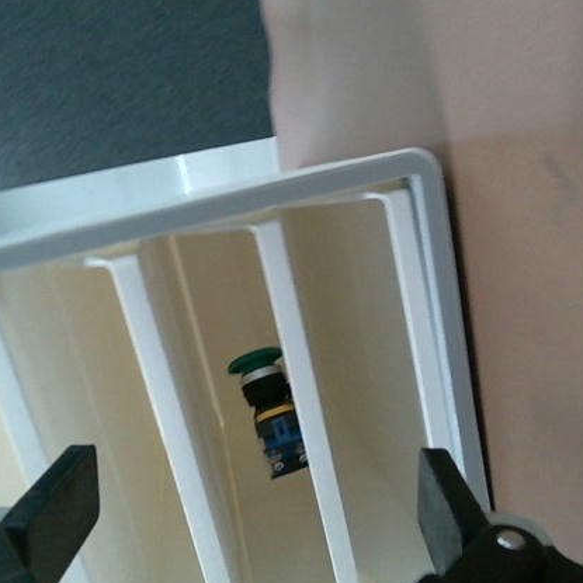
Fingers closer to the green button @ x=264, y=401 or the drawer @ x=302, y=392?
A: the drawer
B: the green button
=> A
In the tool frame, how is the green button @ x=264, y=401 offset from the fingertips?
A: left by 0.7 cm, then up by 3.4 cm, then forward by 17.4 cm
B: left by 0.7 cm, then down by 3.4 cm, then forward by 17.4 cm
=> B
